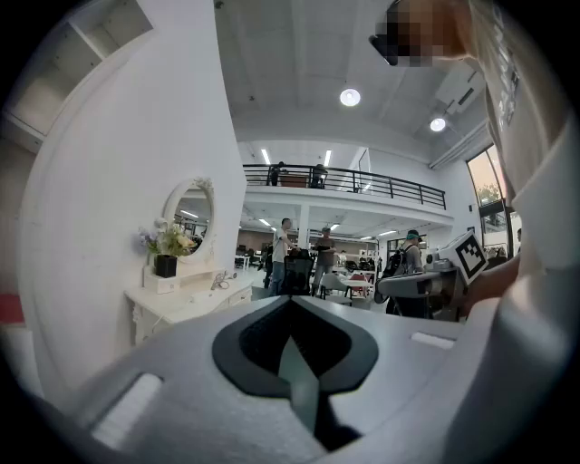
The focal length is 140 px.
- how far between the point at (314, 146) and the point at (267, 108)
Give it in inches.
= 88
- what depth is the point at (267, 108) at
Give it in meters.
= 3.96
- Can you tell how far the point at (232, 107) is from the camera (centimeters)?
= 386
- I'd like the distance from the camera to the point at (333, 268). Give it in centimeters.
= 344
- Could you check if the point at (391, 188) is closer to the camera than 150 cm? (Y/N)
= N.
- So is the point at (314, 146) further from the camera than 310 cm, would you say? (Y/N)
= Y.
